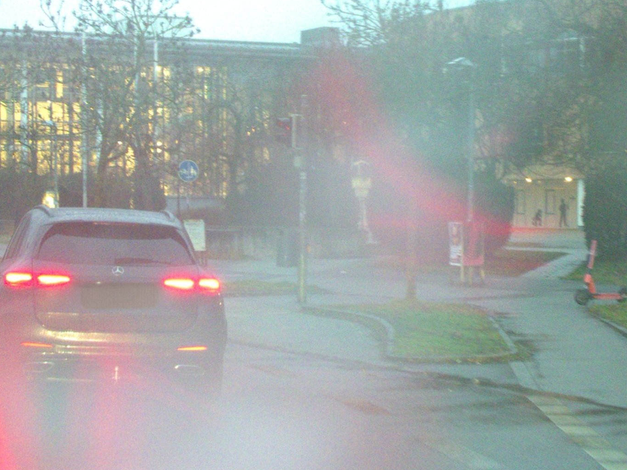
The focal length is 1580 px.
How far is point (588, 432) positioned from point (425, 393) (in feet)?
9.55

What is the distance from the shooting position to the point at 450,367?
17162mm

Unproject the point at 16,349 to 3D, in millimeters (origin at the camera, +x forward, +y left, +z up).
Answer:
(11287, 2132, -820)

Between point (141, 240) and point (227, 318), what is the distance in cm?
85

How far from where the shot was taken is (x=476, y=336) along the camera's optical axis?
1930cm

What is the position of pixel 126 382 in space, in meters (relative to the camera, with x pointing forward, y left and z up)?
(11.41, 1.36, -1.07)

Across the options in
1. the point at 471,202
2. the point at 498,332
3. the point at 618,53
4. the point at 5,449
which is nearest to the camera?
the point at 5,449

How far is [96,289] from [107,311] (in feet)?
0.69

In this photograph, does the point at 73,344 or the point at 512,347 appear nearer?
the point at 73,344

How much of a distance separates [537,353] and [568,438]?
6.50m

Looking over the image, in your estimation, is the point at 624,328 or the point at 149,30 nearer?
the point at 624,328

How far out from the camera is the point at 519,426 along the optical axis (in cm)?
1196

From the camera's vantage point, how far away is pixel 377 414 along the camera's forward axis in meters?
12.2

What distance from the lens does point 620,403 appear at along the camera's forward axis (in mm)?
13988

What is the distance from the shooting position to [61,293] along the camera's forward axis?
1138cm

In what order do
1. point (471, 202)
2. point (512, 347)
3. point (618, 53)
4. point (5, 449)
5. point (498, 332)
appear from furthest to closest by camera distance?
1. point (471, 202)
2. point (618, 53)
3. point (498, 332)
4. point (512, 347)
5. point (5, 449)

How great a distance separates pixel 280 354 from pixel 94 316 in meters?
1.39

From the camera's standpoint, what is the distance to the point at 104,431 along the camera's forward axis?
11.3 m

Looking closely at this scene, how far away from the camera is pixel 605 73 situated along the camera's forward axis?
35.1 metres

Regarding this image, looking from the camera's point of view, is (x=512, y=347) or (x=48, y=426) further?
(x=512, y=347)

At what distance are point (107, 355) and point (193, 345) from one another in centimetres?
63

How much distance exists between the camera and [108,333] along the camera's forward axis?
11466 millimetres

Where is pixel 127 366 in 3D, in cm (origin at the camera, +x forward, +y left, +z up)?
(1147, 135, -95)
